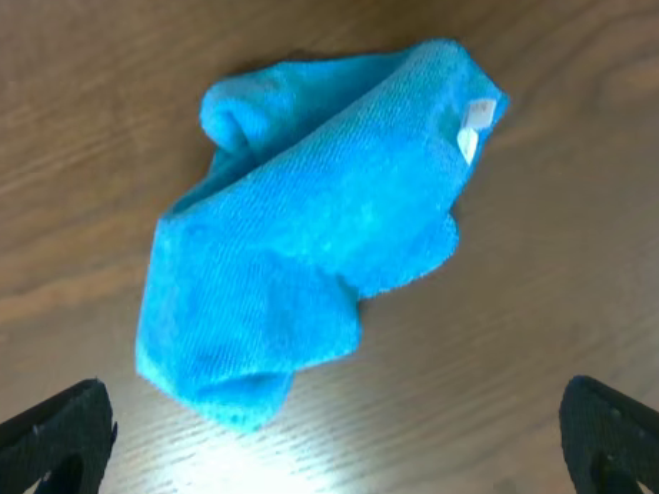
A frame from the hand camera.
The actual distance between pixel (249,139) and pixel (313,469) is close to 18.9 centimeters.
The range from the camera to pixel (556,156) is 25.4 centimeters.
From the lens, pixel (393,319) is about 26.1 centimeters away.
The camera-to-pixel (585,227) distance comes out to 25.6 centimeters.
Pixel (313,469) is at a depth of 26.7 centimeters.
